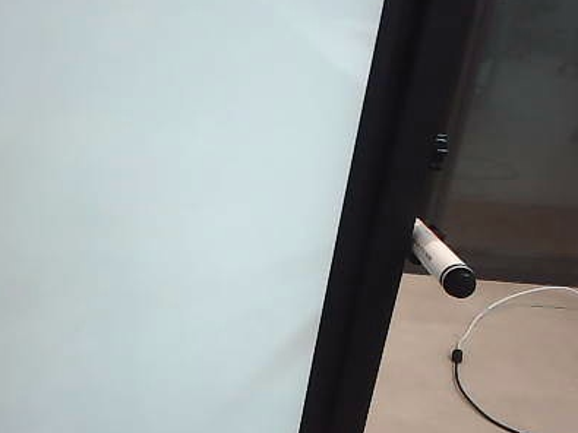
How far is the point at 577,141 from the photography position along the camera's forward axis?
86.17 inches

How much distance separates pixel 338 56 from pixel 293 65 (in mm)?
22

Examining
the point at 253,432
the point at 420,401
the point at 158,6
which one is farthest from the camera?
the point at 420,401

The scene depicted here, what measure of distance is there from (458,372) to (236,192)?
1.567 meters

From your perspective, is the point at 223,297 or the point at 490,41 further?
the point at 490,41

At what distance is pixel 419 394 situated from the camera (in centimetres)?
166.9

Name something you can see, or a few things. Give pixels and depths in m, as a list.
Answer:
- whiteboard [50,164]: 0.335 m
- pen [441,259]: 0.332 m

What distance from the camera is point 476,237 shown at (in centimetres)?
229.0

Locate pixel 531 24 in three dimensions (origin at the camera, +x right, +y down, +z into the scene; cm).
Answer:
(69.8, -55.5, 201.7)

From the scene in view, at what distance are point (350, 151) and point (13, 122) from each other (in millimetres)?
171

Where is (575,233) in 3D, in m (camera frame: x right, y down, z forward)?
(0.955, 0.058, 2.323)

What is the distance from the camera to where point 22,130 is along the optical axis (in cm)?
32.6

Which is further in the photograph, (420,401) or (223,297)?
(420,401)

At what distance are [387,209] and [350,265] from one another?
0.041 m

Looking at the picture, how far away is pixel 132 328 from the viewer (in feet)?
1.248

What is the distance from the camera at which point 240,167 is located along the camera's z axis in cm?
34.8

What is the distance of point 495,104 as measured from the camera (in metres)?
2.105

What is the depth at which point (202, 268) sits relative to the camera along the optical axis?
369 millimetres
